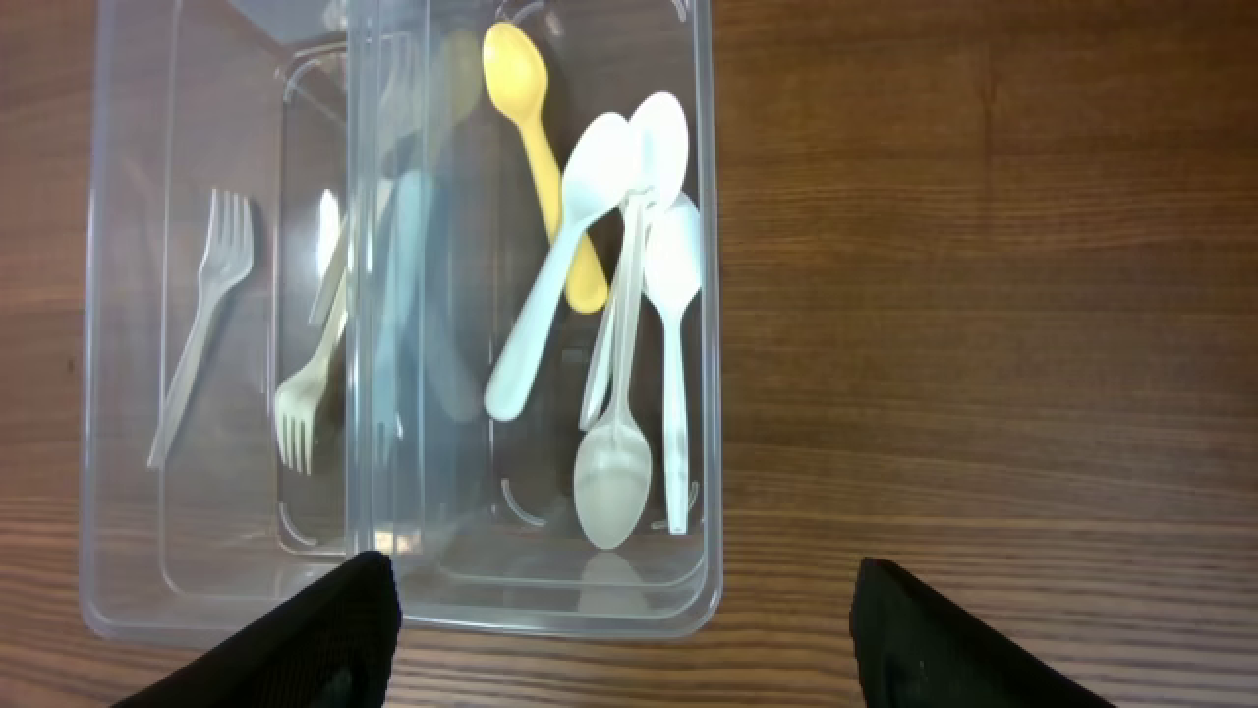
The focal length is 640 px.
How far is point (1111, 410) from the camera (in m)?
0.274
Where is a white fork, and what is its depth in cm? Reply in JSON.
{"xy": [228, 238], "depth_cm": 37.6}
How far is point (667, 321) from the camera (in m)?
0.306
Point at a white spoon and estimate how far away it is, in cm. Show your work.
Location: (600, 174)
Opposite edges: (485, 407), (626, 121)
Apparent span = √((626 − 485)² + (407 − 121)²) = 319 px
True span ≈ 15.7 cm
Distance = focal length × true span ÷ apparent span = 640 × 15.7 ÷ 319 = 31.5 cm
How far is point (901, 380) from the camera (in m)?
0.292
